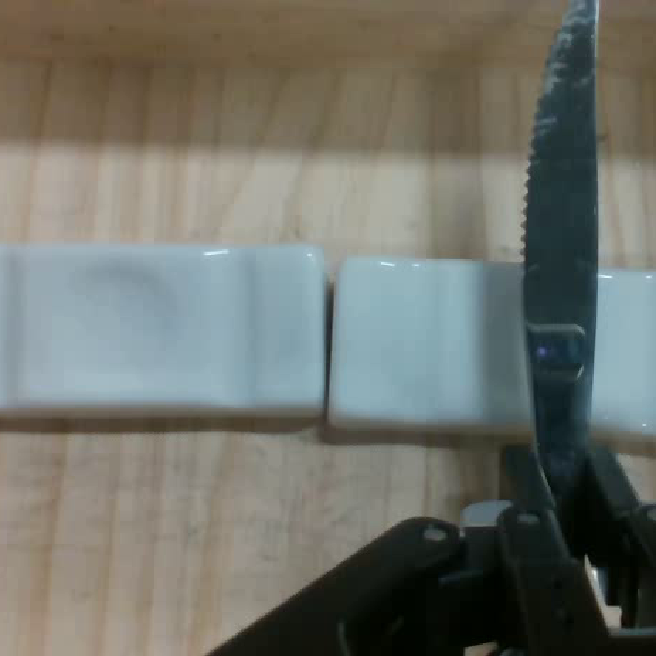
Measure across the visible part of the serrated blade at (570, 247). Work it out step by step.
Actual size ≈ 1.4 cm
Edges: (524, 246), (596, 248)
Apparent size = √((596 - 524)² + (248 - 246)²) = 72 px
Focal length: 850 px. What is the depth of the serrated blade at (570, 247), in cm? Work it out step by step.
Depth = focal length · actual size / apparent size = 850 · 1.4 / 72 = 16.5 cm
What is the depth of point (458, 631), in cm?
13.3
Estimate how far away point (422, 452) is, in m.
0.239
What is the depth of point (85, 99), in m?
0.261
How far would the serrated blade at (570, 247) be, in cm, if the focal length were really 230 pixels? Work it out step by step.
Depth = focal length · actual size / apparent size = 230 · 1.4 / 72 = 4.5 cm
